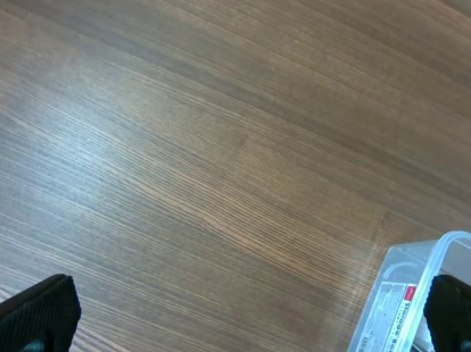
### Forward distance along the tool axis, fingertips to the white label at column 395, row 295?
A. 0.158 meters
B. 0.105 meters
A

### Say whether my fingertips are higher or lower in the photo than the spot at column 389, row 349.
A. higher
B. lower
A

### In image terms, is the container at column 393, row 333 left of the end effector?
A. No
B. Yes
A

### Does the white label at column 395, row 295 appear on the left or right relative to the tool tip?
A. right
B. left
A

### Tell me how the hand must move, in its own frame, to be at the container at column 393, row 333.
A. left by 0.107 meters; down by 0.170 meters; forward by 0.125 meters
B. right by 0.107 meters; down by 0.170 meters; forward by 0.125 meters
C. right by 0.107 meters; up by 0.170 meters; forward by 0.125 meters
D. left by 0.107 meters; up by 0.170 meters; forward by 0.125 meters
B

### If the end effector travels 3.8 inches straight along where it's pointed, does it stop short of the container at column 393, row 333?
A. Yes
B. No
A

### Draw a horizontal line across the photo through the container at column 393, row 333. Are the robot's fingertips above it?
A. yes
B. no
A

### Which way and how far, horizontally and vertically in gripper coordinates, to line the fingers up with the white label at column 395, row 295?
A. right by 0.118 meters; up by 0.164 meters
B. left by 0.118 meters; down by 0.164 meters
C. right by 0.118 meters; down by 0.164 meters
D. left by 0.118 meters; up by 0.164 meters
C

